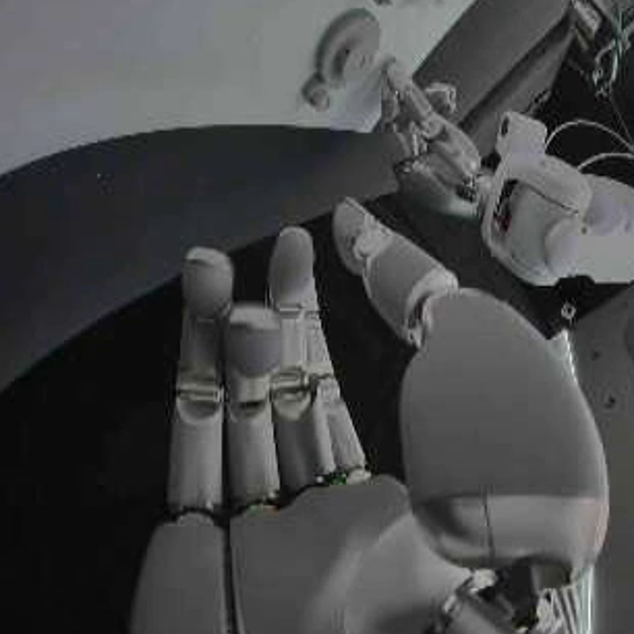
Estimate the true distance between the point at <500, 69> and the point at <170, 110>. Report lengths in millimeters. Answer: 689 millimetres
Please tell me the depth of the point at <170, 110> as seen from the camera. Report lengths in millimeters. Answer: 147 millimetres
is the point at <322, 15> closer than 110 millimetres to the camera Answer: no
What is the depth value of the point at <199, 52>? Report lengths in millimeters. Answer: 128 millimetres
What is the depth separation between the point at <286, 129> and the point at <500, 69>, the farther of the two? Report lengths in millimeters. Answer: 203 millimetres
what depth is the point at <148, 260> at
Report lengths in millimeters. Answer: 249 millimetres
